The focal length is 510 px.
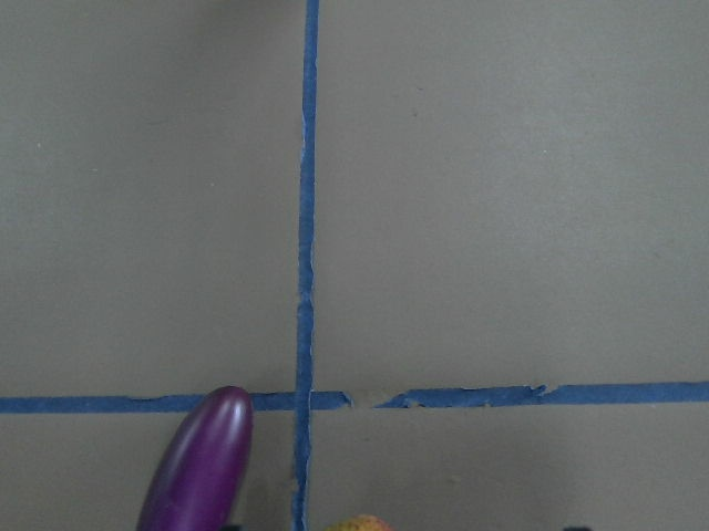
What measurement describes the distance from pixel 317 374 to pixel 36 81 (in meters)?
0.35

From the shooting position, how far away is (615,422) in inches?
10.39

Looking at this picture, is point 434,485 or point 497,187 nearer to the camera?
point 434,485

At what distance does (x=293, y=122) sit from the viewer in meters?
0.36

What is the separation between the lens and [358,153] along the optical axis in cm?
34.7

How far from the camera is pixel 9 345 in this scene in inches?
13.33

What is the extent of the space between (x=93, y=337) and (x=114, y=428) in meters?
0.06

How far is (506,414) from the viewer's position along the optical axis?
0.27 meters

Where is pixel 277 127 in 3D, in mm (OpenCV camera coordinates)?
(-56, -97, 365)

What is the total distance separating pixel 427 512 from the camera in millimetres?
263

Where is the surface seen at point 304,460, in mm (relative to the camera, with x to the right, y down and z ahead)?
(-29, 109, 283)

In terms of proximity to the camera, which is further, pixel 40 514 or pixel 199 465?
pixel 40 514

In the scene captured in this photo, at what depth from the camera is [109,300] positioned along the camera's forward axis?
33.9 cm

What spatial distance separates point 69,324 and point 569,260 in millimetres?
318

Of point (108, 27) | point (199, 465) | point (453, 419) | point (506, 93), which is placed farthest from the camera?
point (108, 27)

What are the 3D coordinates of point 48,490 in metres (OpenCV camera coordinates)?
(-0.181, 0.134, 0.300)

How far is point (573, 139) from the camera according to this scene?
324 mm

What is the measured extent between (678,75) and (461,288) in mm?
200

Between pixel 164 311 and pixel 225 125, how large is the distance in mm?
142

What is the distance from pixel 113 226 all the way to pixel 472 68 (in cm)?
27.4

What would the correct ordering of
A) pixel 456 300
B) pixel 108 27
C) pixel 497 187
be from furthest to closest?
pixel 108 27 → pixel 497 187 → pixel 456 300

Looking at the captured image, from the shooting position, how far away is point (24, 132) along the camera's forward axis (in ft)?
1.33
